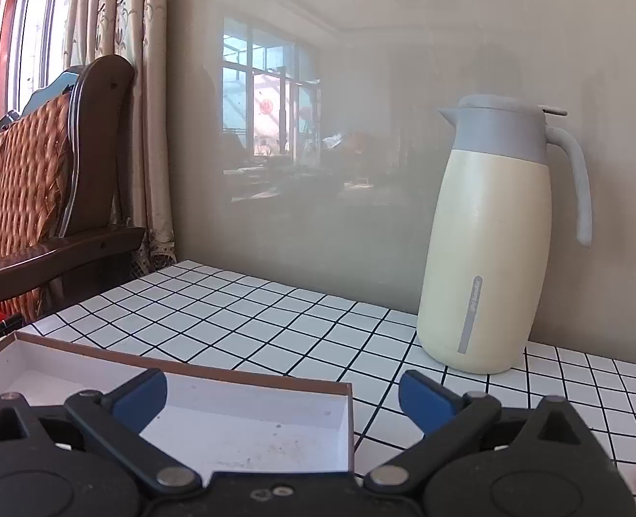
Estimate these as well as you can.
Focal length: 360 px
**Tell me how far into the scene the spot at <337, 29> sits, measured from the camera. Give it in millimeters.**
448 mm from the camera.

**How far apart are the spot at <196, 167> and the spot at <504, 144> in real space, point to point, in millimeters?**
About 517 mm.

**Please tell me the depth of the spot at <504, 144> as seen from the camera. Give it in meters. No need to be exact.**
I'd estimate 0.28 m.

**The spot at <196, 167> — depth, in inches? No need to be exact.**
Somewhere near 24 in.

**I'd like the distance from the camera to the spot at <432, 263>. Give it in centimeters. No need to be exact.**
It's 36 cm away.

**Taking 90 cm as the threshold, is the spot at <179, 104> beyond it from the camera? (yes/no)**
no

